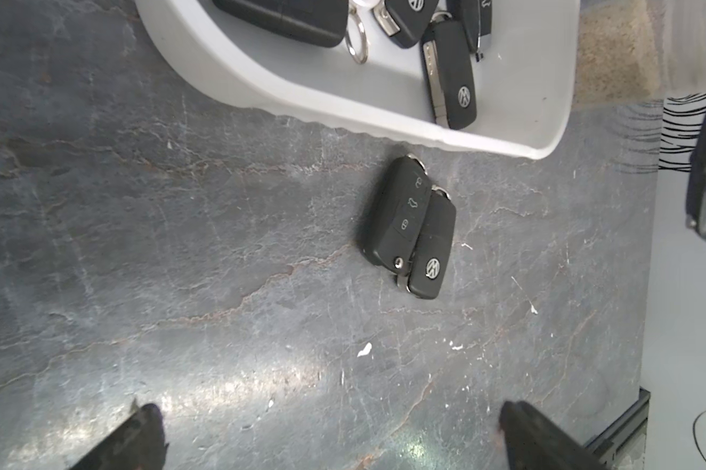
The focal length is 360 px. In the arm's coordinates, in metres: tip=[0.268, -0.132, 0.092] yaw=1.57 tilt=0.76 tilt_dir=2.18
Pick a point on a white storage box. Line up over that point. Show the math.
White storage box: at (249, 67)
Spot straight below the gripper: (216, 323)
Offset right in the image ≈ -0.013 m (measured in the arm's xy plane; from this camera angle, the point appears right of the landing spot)
Offset up in the image ≈ 0.088 m
Image right, in the arm's axes = (cos(yaw), sin(yaw)) = (cos(1.57), sin(1.57)) = (0.001, 1.000)
Image up, in the arm's axes = (-sin(yaw), cos(yaw)) = (-1.000, 0.001)
Move = offset right · image right + offset up · image up = -0.013 · (0.001, 1.000) + 0.088 · (-1.000, 0.001) = (-0.088, -0.013) m
Goal = tip + move = (0.268, -0.132) + (-0.088, -0.013) = (0.180, -0.145) m
Distance to move = √((-0.088)² + (-0.013)²) = 0.089 m
Lined up before moving (within 0.02 m)? 0.089 ≥ 0.02, so no
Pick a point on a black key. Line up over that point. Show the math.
Black key: at (444, 42)
Spot straight below the gripper: (216, 323)
Offset right in the image ≈ 0.139 m
Offset up in the image ≈ 0.143 m
Image right, in the arm's axes = (cos(yaw), sin(yaw)) = (cos(1.57), sin(1.57)) = (0.001, 1.000)
Image up, in the arm's axes = (-sin(yaw), cos(yaw)) = (-1.000, 0.001)
Move = offset right · image right + offset up · image up = 0.139 · (0.001, 1.000) + 0.143 · (-1.000, 0.001) = (-0.143, 0.139) m
Goal = tip + move = (0.268, -0.132) + (-0.143, 0.139) = (0.125, 0.007) m
Distance to move = √((-0.143)² + 0.139²) = 0.199 m
Lined up before moving (within 0.02 m)? 0.199 ≥ 0.02, so no
